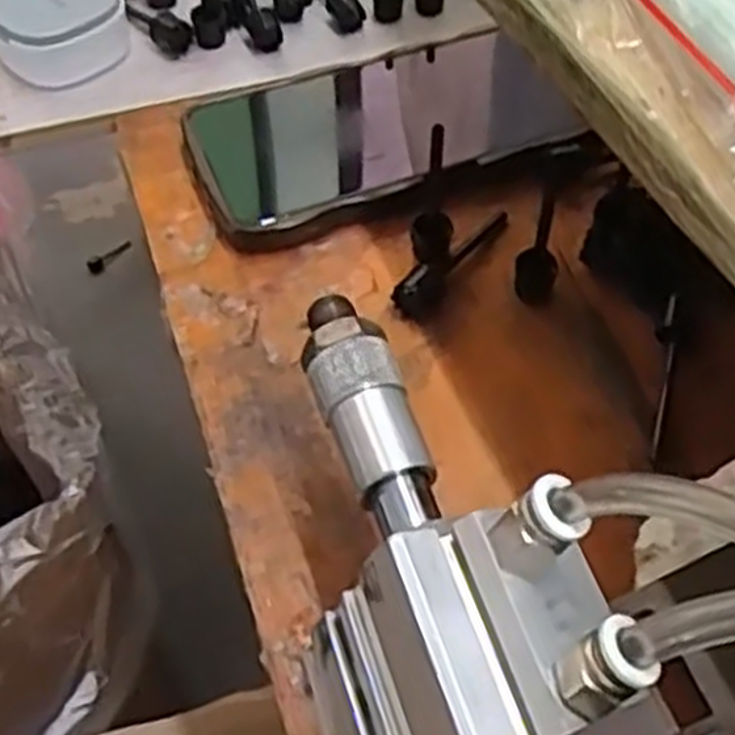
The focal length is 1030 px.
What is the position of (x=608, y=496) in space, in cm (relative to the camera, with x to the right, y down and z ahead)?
(4.9, 2.6, 20.8)

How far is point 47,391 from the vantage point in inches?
26.29

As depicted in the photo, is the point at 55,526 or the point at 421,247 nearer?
the point at 421,247

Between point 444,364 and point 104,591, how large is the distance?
382mm

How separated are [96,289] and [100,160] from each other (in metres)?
0.168

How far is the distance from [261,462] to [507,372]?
0.298 ft

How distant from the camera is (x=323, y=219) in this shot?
391 millimetres

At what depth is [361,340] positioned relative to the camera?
0.911ft

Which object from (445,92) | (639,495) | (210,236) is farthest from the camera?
(445,92)

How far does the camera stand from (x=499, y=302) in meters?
0.376

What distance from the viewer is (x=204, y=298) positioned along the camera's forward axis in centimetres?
38.2

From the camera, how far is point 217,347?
36.9 cm

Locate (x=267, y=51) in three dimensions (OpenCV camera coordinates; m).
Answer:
(-0.046, -0.145, 0.466)

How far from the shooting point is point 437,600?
217 mm

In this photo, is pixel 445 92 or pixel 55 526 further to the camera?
pixel 55 526

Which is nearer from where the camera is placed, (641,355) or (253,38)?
(641,355)

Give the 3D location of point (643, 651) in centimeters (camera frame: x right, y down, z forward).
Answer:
(5.3, 5.4, 19.9)

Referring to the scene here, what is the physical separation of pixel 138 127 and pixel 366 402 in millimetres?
221

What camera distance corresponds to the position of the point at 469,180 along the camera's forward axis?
0.398m

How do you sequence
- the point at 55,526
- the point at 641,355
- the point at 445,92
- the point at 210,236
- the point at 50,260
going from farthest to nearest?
the point at 50,260 → the point at 55,526 → the point at 445,92 → the point at 210,236 → the point at 641,355

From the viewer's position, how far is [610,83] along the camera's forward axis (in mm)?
237

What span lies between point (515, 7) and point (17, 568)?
46.0cm

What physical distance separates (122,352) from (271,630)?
102.2cm
